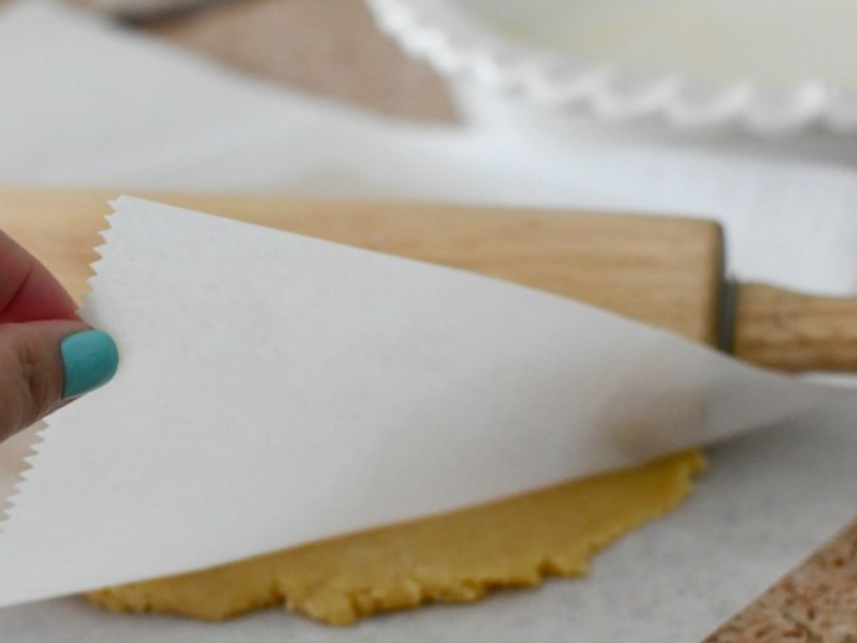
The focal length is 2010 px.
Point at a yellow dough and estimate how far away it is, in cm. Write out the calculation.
Pixel: (427, 554)
Edge pixels: (99, 606), (688, 493)
Size in pixels = √((688 - 99)² + (606 - 493)²) = 600 px
Physical size ≈ 18.5 cm
Depth = focal length × physical size / size in pixels = 2010 × 18.5 / 600 = 62.0 cm
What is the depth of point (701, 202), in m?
0.81
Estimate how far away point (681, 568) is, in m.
0.62
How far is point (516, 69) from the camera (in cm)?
76.7
